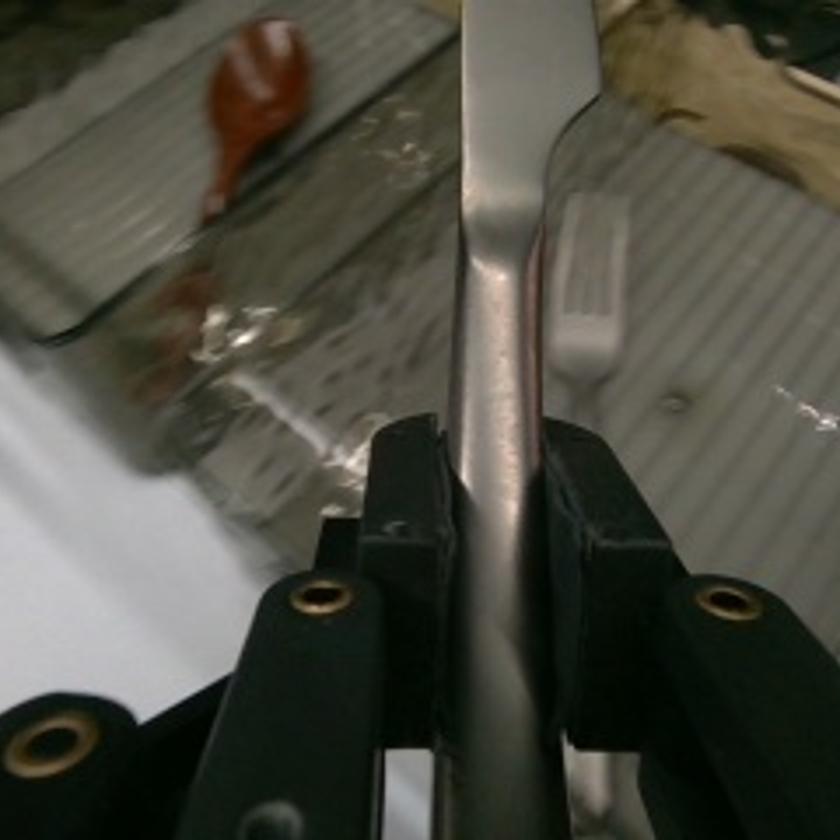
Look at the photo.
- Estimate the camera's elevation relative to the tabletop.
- ~21.6 centimeters
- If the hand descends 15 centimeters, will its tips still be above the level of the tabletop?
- No
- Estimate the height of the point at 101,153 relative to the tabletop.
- ~0.0 centimeters
